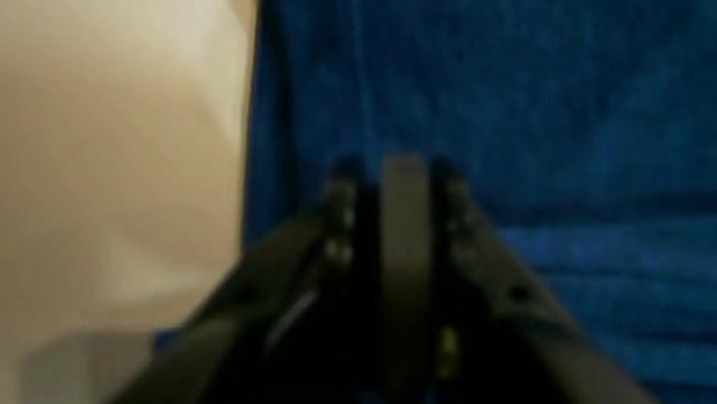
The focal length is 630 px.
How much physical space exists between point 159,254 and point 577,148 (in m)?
0.11

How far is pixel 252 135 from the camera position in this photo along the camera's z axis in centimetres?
15.9

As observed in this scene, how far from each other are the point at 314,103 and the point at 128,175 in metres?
0.05

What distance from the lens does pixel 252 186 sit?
15.9 cm

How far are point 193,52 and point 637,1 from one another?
0.354 feet

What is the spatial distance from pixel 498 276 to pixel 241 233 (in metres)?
0.09

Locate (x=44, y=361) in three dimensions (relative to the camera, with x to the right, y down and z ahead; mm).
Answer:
(-81, 42, 166)

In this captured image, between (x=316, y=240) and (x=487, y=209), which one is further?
(x=487, y=209)

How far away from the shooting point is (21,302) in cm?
16.6

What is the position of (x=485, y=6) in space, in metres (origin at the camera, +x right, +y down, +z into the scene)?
(0.030, -0.046, 0.149)

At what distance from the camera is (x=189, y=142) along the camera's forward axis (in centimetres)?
16.2

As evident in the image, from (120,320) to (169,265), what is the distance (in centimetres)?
2.0

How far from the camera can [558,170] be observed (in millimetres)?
153

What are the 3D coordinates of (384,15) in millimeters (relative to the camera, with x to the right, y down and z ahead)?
(6, -44, 152)

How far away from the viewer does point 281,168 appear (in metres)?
0.16

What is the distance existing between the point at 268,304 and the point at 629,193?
105 millimetres

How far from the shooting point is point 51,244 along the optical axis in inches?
6.52

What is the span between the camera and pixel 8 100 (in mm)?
167

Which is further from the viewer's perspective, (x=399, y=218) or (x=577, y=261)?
(x=577, y=261)

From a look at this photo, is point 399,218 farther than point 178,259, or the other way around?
point 178,259

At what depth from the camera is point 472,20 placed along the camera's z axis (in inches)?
5.90
